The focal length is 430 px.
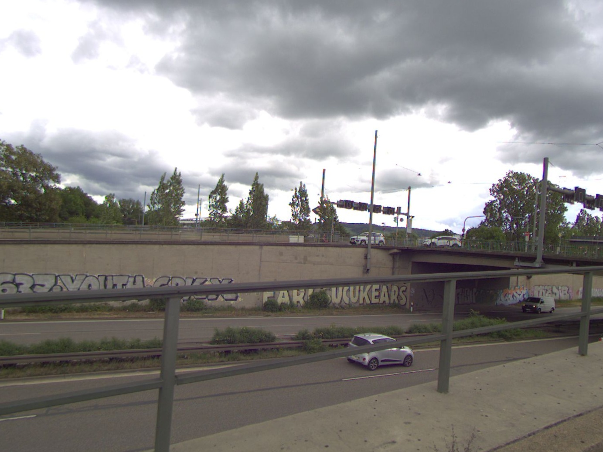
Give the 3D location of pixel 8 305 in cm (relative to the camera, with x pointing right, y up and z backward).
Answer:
(-1961, -509, -2729)

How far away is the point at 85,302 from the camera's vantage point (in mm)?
29912

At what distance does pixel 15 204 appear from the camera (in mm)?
35020

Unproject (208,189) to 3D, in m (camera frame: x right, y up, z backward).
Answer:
(-10.48, 3.97, -47.78)

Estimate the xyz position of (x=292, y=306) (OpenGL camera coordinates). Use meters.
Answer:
(-0.83, -7.05, -39.21)

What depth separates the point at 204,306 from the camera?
3455 centimetres

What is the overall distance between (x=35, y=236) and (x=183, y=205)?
18.2 meters

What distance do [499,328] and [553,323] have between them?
12115 mm

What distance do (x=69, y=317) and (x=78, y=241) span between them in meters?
5.87

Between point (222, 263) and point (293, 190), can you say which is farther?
point (293, 190)

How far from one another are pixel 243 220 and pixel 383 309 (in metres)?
23.1

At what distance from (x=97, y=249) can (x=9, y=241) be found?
5.50 metres

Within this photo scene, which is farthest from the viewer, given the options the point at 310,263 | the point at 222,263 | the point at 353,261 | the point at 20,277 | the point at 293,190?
the point at 293,190

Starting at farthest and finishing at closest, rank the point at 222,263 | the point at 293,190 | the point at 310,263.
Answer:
the point at 293,190 → the point at 310,263 → the point at 222,263

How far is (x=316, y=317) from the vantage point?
34.7 m

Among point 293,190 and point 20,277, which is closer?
point 20,277

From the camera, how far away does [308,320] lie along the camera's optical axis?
33.5 meters

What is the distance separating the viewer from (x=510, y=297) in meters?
64.6

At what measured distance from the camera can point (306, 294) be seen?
137 feet

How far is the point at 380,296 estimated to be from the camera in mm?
47629

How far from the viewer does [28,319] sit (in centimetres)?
2506

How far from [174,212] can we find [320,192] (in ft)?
85.1

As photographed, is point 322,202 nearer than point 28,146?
No
